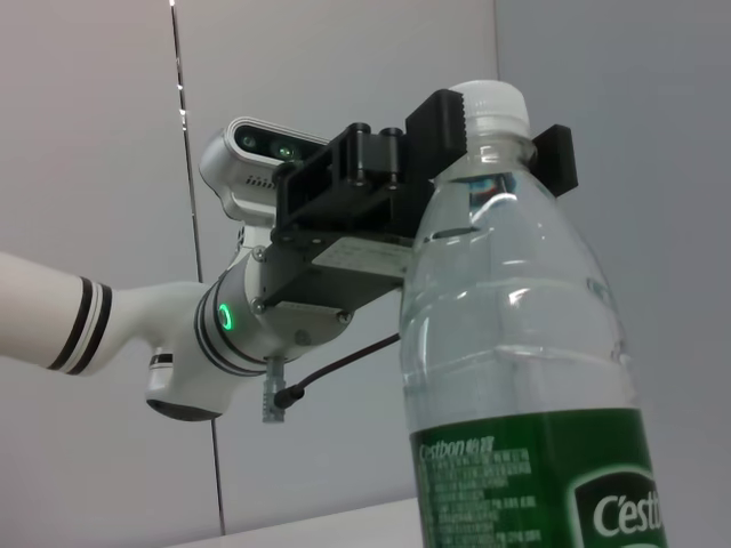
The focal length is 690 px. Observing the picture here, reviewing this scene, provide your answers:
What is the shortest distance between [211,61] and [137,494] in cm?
46.5

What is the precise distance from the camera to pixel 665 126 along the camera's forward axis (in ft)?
1.949

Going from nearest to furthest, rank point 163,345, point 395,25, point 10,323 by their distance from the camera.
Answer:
point 10,323 < point 163,345 < point 395,25

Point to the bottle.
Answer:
[514,377]

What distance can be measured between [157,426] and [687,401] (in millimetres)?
520

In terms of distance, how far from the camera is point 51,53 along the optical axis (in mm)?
687

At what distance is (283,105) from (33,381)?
384mm

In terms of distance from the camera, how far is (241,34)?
0.746 metres

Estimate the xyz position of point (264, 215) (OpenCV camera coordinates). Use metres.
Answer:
(-0.056, -0.031, 0.355)

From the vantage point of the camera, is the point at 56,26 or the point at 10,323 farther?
the point at 56,26

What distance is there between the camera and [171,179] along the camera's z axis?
28.63 inches

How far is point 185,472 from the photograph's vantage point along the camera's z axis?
75.1 centimetres

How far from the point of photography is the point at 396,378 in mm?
826

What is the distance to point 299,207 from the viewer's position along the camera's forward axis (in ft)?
0.768

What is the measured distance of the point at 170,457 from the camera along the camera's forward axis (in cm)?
74.5

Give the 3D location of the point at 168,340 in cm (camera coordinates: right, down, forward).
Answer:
(-11.7, 3.7, 39.8)

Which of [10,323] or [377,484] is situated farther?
[377,484]

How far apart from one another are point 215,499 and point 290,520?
89 millimetres
